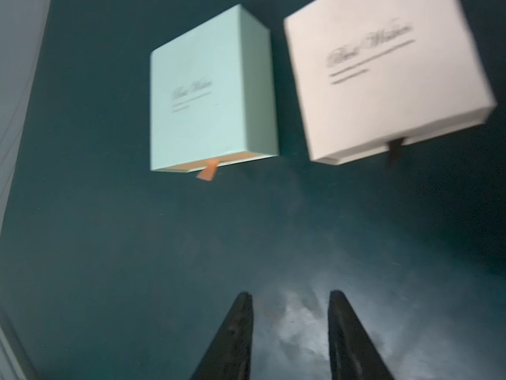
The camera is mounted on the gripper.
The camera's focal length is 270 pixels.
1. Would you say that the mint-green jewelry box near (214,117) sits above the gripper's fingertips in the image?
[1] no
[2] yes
[2]
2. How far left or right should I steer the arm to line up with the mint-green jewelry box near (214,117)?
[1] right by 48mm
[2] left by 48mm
[2]
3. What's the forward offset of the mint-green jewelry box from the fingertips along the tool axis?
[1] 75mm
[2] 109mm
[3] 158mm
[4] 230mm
[2]
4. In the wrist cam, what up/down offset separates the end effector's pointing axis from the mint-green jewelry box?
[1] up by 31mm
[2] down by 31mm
[1]
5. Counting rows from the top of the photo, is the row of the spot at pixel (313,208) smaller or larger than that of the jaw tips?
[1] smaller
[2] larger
[1]
